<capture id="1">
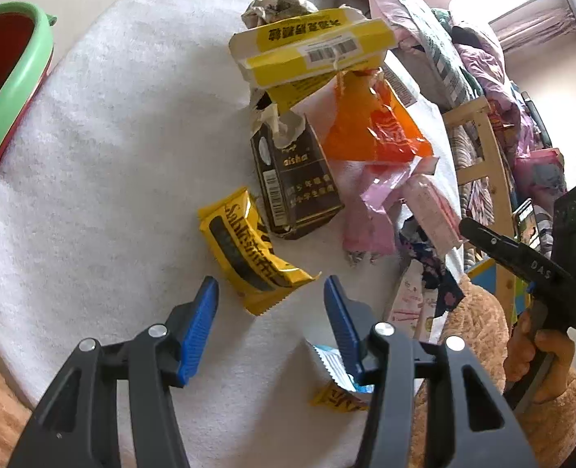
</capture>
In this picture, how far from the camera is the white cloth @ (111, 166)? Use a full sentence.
The white cloth @ (111, 166) is at a depth of 113 mm.
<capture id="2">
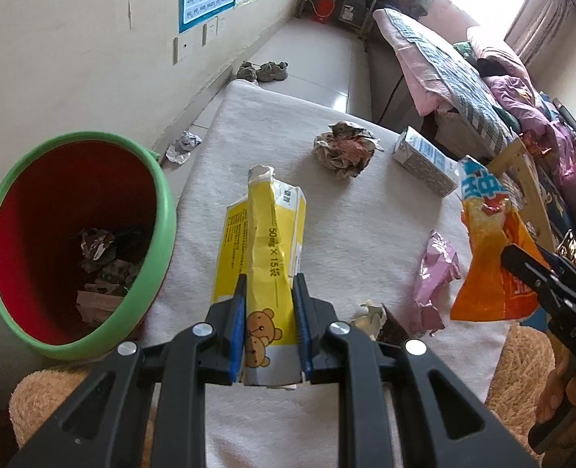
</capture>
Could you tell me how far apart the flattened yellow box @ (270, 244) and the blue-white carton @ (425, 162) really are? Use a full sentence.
As the crow flies, the flattened yellow box @ (270, 244) to the blue-white carton @ (425, 162) is 303 mm.
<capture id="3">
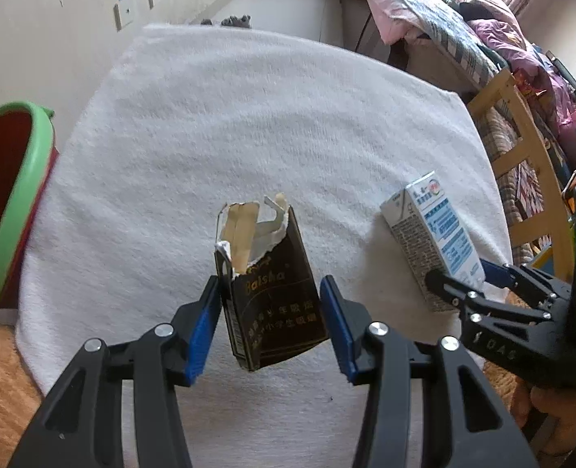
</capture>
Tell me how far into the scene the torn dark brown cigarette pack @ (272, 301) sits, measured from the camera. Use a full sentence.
From where the picture was taken, the torn dark brown cigarette pack @ (272, 301) is about 121 mm away.
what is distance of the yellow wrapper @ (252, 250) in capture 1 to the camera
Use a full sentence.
The depth of the yellow wrapper @ (252, 250) in capture 1 is 114 mm.
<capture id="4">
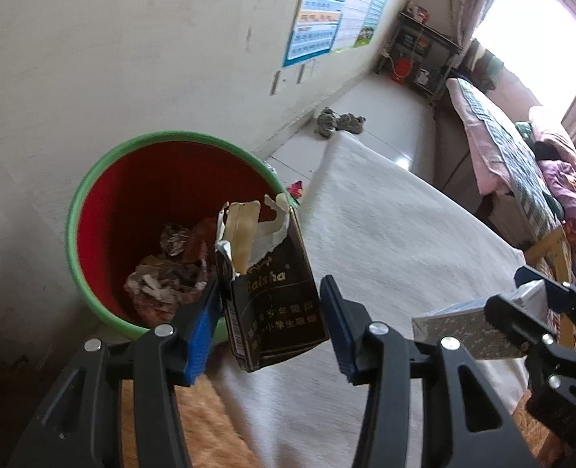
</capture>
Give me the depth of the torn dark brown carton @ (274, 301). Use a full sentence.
From the viewpoint of this photo, the torn dark brown carton @ (274, 301) is 122 mm away.
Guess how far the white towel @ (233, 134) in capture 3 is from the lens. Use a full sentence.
Looking through the camera, the white towel @ (233, 134) in capture 3 is about 192 mm away.
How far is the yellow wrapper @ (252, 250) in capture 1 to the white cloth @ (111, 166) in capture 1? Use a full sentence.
The real-world distance between the yellow wrapper @ (252, 250) in capture 1 and the white cloth @ (111, 166) in capture 1 is approximately 95 mm.
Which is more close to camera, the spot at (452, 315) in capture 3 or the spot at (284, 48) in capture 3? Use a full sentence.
The nearer to the camera, of the spot at (452, 315) in capture 3 and the spot at (284, 48) in capture 3, is the spot at (452, 315) in capture 3.
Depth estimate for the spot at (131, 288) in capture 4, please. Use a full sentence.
The spot at (131, 288) in capture 4 lies at roughly 241 mm from the camera.
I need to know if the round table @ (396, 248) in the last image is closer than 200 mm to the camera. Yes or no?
No
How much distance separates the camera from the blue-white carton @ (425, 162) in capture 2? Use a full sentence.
Judging by eye, the blue-white carton @ (425, 162) in capture 2 is 311 mm from the camera.
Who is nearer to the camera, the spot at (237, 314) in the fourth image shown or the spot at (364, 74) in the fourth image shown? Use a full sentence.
Of the two, the spot at (237, 314) in the fourth image shown and the spot at (364, 74) in the fourth image shown, the one nearest the camera is the spot at (237, 314) in the fourth image shown.
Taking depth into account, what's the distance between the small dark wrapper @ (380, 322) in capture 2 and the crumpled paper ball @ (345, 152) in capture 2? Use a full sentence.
From the small dark wrapper @ (380, 322) in capture 2 to the crumpled paper ball @ (345, 152) in capture 2 it is 169 mm.
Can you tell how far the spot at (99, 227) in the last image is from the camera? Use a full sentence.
In camera coordinates, the spot at (99, 227) in the last image has a depth of 235 mm.
